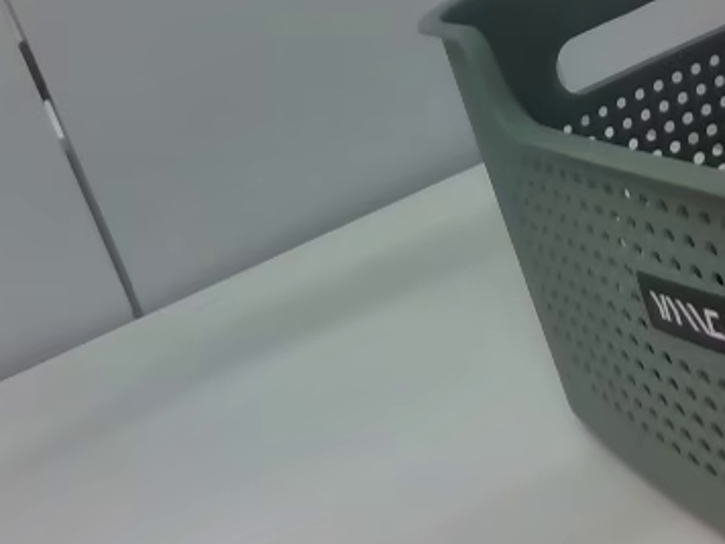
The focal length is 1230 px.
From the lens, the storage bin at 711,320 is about 0.40 meters away.
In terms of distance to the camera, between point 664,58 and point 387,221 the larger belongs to point 387,221.
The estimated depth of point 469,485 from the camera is 0.56 meters.
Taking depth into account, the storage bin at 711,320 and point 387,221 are 0.51 meters apart.
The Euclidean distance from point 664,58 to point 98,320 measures 0.49 meters.
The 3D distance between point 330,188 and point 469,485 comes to 0.43 meters.
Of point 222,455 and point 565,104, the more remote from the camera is point 222,455.
